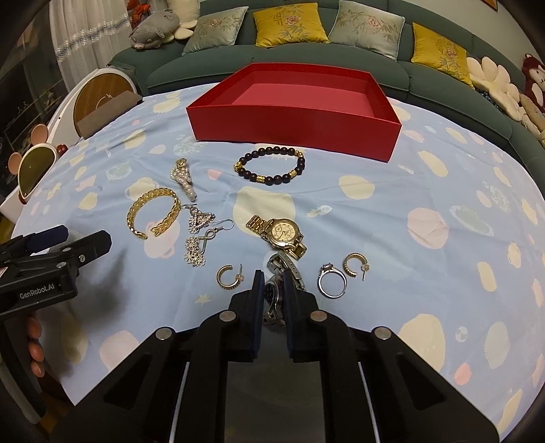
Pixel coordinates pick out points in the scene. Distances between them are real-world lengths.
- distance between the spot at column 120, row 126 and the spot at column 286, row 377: 51.8cm
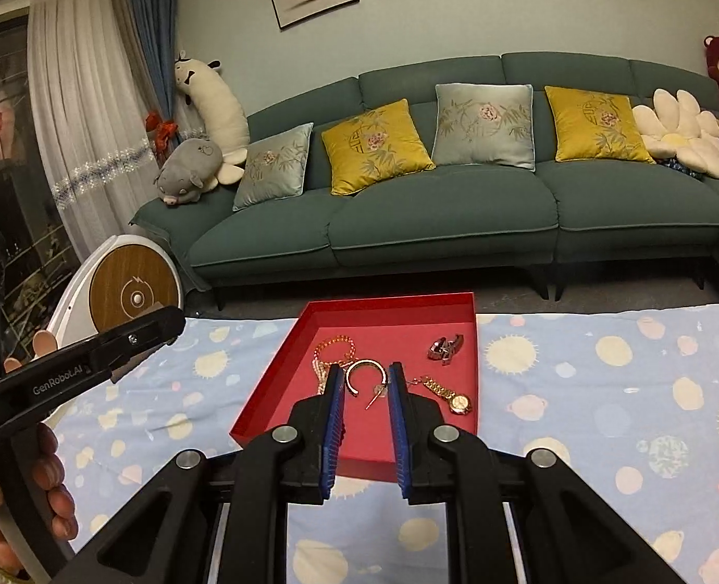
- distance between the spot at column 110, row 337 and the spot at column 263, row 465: 10.1cm
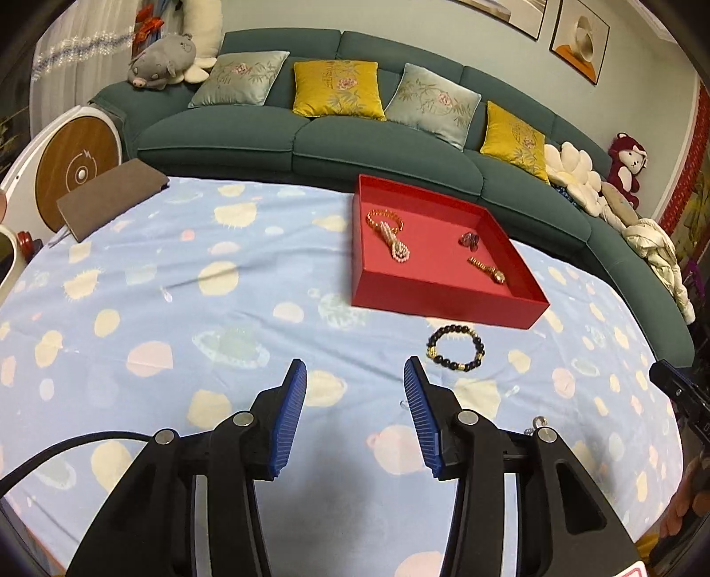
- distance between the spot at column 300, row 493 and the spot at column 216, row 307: 17.9cm
